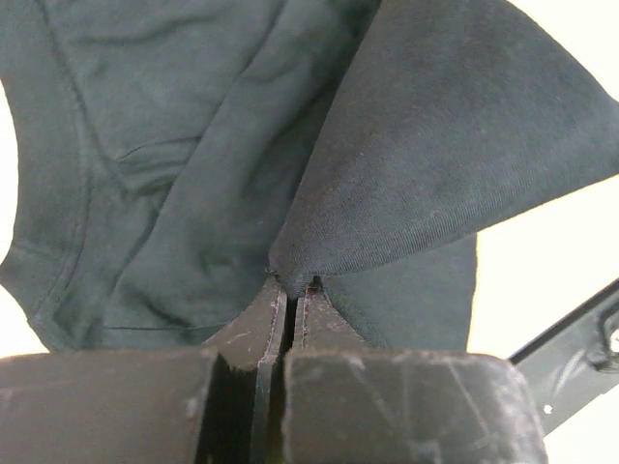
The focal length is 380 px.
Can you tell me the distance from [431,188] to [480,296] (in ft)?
0.676

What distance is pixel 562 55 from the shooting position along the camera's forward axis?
134 millimetres

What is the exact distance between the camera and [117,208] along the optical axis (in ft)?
0.653

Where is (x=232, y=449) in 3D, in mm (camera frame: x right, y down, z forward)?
(-11, 28, 50)

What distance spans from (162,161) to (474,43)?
154 mm

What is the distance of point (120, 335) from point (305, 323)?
6.93 inches

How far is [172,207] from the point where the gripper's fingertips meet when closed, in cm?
9.6

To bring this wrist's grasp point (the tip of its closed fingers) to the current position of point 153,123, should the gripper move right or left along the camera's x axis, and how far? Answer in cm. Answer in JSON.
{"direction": "left", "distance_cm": 7.3}

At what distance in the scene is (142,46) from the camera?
0.179 metres

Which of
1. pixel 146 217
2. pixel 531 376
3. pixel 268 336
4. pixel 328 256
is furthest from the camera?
pixel 531 376

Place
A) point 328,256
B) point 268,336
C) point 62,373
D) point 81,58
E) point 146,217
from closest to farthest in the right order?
point 62,373 < point 268,336 < point 328,256 < point 81,58 < point 146,217

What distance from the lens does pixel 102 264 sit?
0.205 m

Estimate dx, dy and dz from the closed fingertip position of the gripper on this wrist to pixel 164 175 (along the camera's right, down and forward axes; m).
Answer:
(-0.073, -0.049, 0.051)

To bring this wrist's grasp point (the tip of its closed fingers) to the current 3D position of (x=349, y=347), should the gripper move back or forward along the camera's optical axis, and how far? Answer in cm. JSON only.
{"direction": "back", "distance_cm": 7.3}

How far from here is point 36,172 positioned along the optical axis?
0.182 meters

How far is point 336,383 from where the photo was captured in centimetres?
3.2

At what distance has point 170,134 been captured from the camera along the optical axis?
7.60 inches

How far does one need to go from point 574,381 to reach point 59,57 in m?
0.499

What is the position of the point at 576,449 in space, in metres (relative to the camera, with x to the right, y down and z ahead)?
(0.306, 0.246, 0.433)

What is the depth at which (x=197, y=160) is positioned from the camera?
0.663ft

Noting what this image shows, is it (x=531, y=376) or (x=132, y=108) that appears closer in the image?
(x=132, y=108)

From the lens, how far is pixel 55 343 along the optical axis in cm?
20.5

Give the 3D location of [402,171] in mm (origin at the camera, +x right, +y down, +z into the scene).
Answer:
(32, -23, 135)

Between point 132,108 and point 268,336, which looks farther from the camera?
point 132,108

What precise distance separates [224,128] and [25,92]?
90 millimetres

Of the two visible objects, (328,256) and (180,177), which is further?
(180,177)

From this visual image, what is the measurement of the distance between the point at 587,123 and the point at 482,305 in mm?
206
